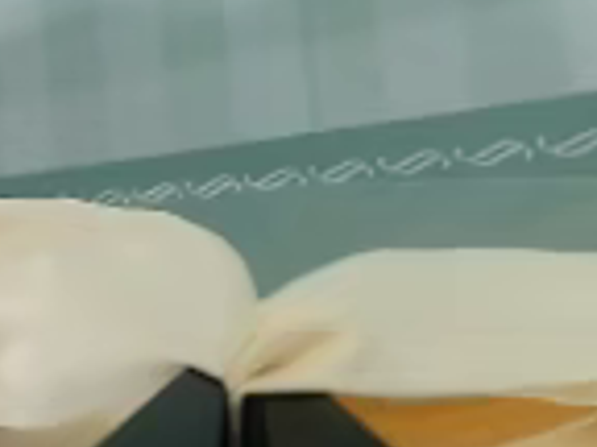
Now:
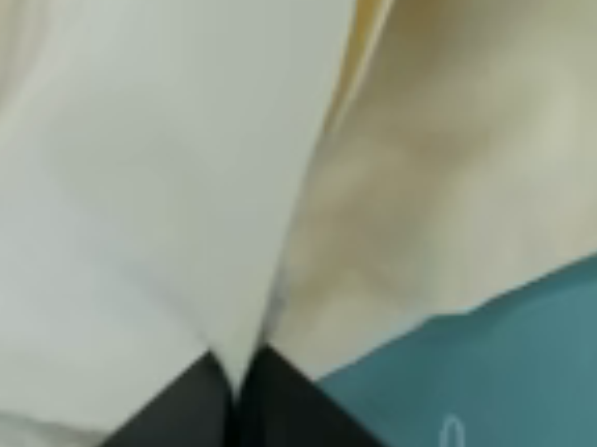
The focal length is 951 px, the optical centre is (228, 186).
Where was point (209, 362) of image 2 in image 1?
on the gripper
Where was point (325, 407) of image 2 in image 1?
on the gripper
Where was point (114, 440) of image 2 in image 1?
on the gripper
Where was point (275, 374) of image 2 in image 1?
on the gripper
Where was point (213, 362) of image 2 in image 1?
on the gripper
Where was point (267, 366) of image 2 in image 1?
on the gripper
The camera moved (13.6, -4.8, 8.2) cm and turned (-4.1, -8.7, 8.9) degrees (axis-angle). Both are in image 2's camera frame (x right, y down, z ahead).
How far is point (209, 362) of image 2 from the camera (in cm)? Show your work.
Match in image 1: it moves with the camera, so can't triangulate
Estimated depth: about 18.1 cm
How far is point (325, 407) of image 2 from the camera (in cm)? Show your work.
Match in image 1: it moves with the camera, so can't triangulate
Estimated depth: about 15.7 cm
